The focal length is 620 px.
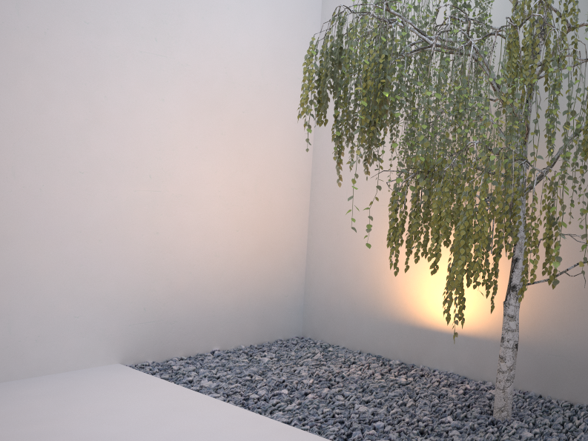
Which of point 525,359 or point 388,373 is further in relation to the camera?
point 388,373

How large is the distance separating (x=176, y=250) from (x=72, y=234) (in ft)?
2.14

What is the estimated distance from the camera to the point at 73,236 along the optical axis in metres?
4.34

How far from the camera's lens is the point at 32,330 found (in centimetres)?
424

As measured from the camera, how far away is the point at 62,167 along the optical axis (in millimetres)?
4282

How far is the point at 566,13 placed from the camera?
8.11ft

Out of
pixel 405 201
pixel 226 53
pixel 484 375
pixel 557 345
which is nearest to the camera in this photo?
pixel 405 201

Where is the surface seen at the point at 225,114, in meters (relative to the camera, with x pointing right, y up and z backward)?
(-0.47, 0.75, -4.91)

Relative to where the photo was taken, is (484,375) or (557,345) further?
(484,375)

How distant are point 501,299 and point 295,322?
201cm

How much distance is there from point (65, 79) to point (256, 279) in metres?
1.85

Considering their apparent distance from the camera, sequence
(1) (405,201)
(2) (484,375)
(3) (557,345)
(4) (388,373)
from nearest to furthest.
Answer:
1. (1) (405,201)
2. (3) (557,345)
3. (2) (484,375)
4. (4) (388,373)

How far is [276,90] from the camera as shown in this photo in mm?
5173

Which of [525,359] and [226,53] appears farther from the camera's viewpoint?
[226,53]

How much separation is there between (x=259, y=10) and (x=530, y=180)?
10.4 ft

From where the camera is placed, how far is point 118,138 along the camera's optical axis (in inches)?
176

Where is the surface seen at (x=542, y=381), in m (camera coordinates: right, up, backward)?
(1.55, -1.03, -3.69)

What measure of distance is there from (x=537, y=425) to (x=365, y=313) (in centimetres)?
192

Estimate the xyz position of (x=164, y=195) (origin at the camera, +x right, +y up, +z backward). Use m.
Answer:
(-0.82, 0.16, -4.67)

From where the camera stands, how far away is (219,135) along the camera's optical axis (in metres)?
4.89

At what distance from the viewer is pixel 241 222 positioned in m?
5.05

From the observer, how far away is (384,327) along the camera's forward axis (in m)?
4.76

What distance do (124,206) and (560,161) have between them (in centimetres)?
278
